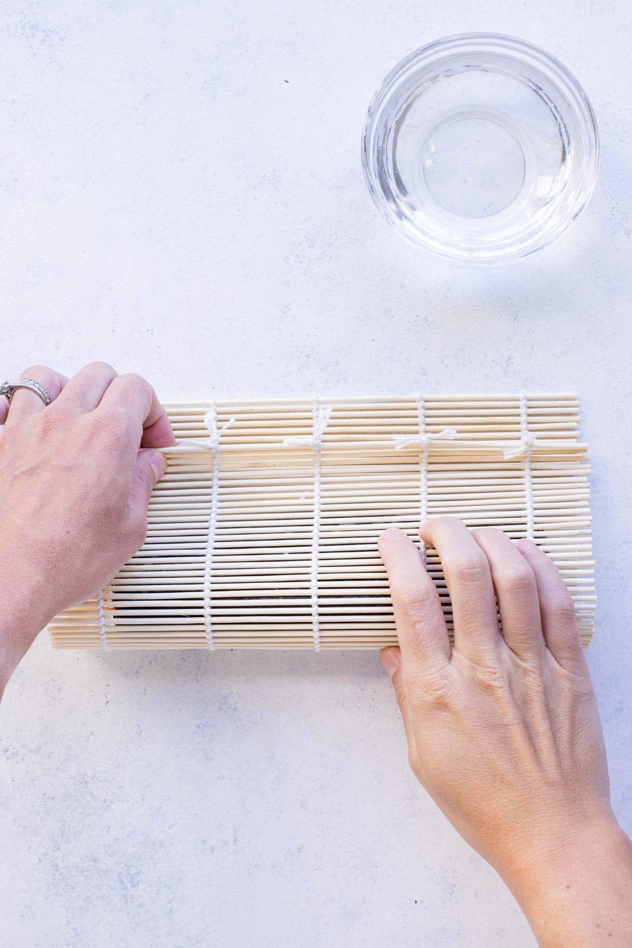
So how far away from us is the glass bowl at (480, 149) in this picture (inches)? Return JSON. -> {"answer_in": 20.4}
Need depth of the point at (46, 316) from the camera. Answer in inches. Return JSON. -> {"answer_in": 20.6}
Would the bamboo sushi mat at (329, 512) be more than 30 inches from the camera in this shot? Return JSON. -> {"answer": false}
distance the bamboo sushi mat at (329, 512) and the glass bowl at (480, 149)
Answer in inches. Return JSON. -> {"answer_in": 7.0}
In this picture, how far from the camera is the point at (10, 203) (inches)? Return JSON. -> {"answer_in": 20.9}
